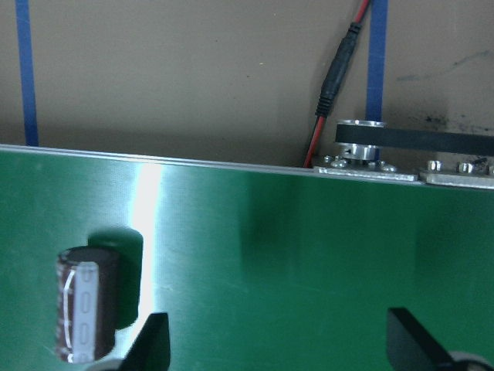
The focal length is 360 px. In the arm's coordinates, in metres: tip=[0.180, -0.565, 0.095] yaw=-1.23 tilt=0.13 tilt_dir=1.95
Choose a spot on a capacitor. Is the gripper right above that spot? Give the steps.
Capacitor: pixel (86, 268)
Where the gripper would land: (278, 293)
Gap right in the image ≈ -0.095 m
Gap up in the image ≈ 0.017 m
Image right, in the arm's axes = (cos(yaw), sin(yaw)) = (cos(-1.23), sin(-1.23)) = (0.334, -0.942)
Image up, in the arm's axes = (-sin(yaw), cos(yaw)) = (0.942, 0.334)
Move = gap right * image right + gap up * image up = -0.095 * (0.334, -0.942) + 0.017 * (0.942, 0.334) = (-0.016, 0.095) m
Goal = tip + move = (0.180, -0.565) + (-0.016, 0.095) = (0.164, -0.470) m
Length of the move = sqrt((-0.016)^2 + 0.095^2) = 0.096 m
Lined up (within 0.02 m)? 0.096 >= 0.02, so no
